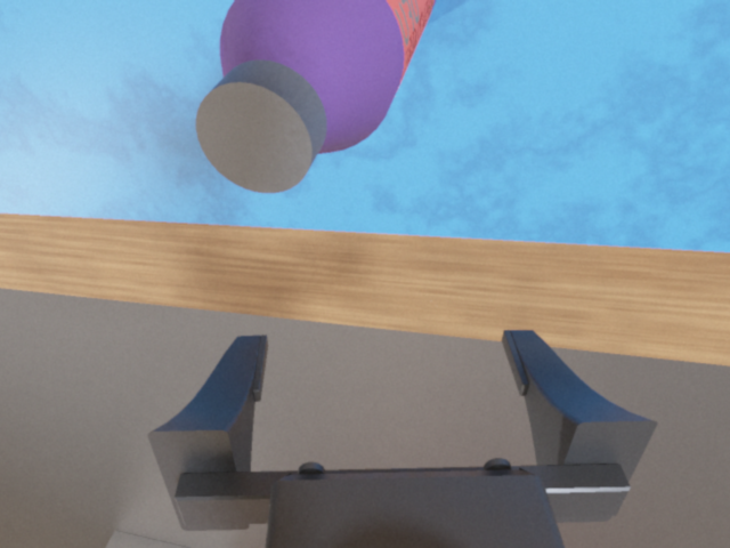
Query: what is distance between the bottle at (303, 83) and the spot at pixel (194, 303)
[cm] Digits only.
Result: 30.5
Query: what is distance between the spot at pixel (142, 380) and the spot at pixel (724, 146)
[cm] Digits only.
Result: 190.9
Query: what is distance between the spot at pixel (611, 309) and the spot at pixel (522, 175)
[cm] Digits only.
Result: 10.4
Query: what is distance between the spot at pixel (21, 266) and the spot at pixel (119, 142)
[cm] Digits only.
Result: 18.0
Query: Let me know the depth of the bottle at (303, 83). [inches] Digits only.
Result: 5.3
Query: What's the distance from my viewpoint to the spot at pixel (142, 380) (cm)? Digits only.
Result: 187.3
